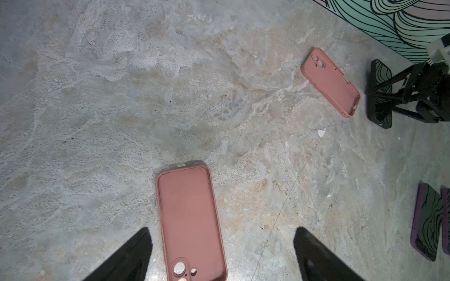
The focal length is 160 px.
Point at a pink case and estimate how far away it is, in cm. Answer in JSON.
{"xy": [338, 90], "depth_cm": 34.7}
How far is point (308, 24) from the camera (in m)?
0.360
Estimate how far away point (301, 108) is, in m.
0.310
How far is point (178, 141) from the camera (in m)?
0.229
